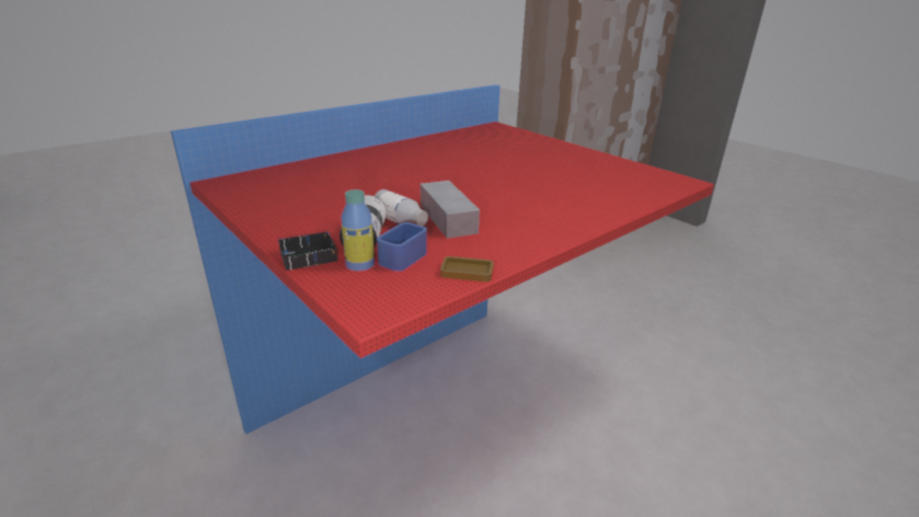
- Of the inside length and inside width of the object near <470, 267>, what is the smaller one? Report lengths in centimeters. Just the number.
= 4.2
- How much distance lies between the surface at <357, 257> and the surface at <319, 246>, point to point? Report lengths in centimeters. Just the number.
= 11.8
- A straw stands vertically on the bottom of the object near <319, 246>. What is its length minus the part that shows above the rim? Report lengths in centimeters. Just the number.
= 2.3
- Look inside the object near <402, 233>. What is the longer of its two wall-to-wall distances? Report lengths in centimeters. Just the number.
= 7.6
